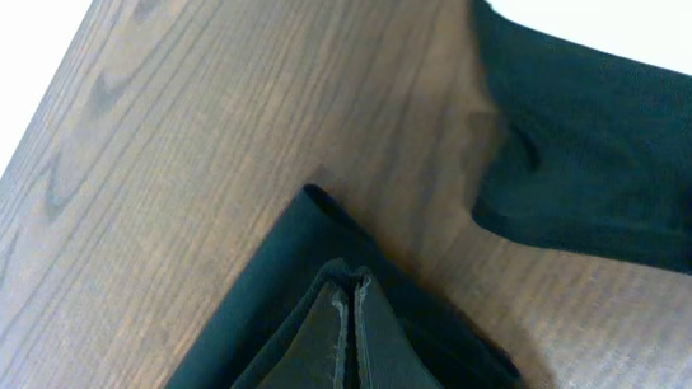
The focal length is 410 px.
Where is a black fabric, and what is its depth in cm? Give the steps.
Location: (622, 179)
Endpoints: (589, 252), (645, 64)
Span in the image = √((645 - 589)² + (252 - 64)²) = 196 px
Real span ≈ 6.4 cm
Depth = focal length · real span / span in the image = 410 · 6.4 / 196 = 13.4 cm
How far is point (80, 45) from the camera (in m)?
0.339
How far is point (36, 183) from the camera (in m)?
0.337
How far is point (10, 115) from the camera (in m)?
0.354
